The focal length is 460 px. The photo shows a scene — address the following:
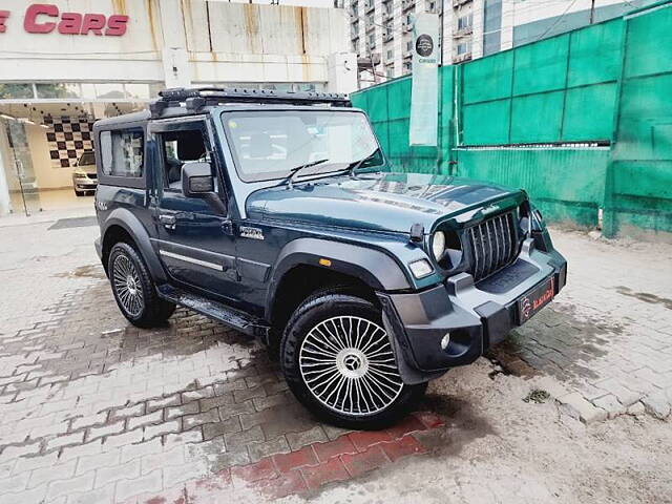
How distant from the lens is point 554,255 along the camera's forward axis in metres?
3.41

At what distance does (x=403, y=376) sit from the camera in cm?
240

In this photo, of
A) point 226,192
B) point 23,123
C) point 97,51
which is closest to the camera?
point 226,192

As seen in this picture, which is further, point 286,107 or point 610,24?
point 610,24

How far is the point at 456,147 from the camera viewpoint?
9.24 metres

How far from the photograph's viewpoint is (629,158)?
6016 millimetres

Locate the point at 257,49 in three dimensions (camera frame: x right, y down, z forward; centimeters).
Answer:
(-230, -594, 1350)

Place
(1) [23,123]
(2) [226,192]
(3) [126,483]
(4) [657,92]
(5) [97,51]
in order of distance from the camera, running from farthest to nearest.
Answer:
(1) [23,123] > (5) [97,51] > (4) [657,92] > (2) [226,192] > (3) [126,483]

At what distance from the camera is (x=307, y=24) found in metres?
14.0

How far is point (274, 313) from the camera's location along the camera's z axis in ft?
10.1

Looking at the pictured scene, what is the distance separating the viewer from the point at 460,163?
30.1ft

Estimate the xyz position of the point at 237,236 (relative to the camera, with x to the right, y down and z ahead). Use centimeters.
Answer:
(-68, -11, 321)

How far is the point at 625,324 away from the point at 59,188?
22021mm

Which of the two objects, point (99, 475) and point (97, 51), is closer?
point (99, 475)

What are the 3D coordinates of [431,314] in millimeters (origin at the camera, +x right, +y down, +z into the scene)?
(482, 317, 2334)

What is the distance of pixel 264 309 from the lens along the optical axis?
10.5 feet

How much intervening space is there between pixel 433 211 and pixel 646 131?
4.85 m

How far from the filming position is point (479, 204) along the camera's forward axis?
2.82 meters

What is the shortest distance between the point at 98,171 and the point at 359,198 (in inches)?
133

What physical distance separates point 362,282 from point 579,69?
5852mm

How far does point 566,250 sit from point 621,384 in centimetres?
354

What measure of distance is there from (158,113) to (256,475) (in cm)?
287

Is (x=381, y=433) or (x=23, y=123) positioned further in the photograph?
(x=23, y=123)
